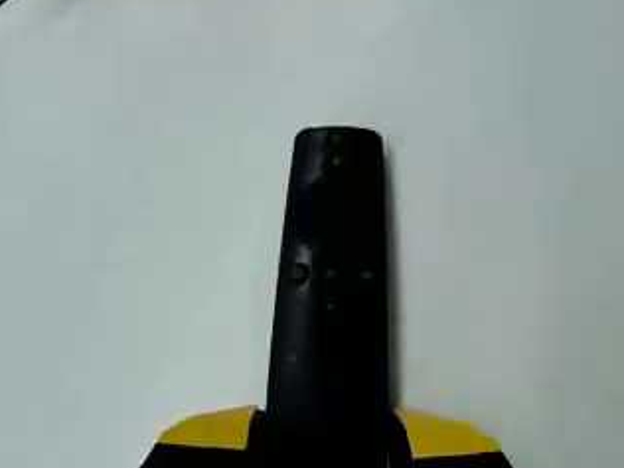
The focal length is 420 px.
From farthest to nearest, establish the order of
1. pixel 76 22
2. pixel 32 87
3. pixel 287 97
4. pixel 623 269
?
pixel 76 22 → pixel 32 87 → pixel 287 97 → pixel 623 269

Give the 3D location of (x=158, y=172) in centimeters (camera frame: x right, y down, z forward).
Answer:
(-7.9, -3.0, 20.4)

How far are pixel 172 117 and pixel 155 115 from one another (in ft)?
0.048

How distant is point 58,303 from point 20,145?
157 millimetres

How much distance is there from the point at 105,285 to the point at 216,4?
0.223m

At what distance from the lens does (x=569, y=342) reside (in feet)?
0.410

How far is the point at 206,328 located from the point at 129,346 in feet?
0.123

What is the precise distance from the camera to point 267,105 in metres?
0.209

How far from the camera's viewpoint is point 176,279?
0.562 feet

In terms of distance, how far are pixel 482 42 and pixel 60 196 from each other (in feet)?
0.852

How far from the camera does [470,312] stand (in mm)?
140

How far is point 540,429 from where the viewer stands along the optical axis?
11.4cm

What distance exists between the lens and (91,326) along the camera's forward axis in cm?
16.9

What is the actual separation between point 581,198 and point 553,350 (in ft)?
0.218

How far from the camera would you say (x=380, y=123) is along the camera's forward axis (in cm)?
18.8

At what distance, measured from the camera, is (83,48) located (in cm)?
30.4

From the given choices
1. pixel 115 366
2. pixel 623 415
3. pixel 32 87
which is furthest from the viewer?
pixel 32 87

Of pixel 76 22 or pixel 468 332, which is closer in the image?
pixel 468 332

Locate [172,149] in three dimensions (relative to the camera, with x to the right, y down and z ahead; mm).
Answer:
(-74, -44, 210)

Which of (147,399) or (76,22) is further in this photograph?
(76,22)

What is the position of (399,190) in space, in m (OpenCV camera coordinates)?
(0.036, -0.018, 0.169)

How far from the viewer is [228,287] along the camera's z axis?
6.48 inches

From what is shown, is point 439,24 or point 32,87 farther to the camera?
point 32,87
